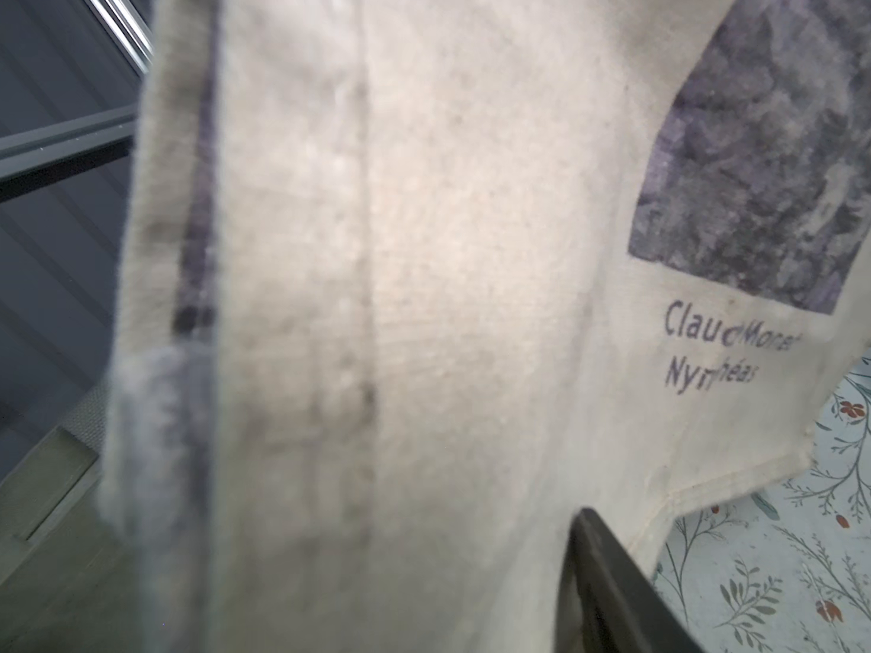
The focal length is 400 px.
the canvas bag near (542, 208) L-R distance from jaws: right: 1.2 cm
TCP to the canvas bag along tool axis: 0.7 cm
the canvas bag vertical offset from gripper line, gripper frame: up: 7.0 cm
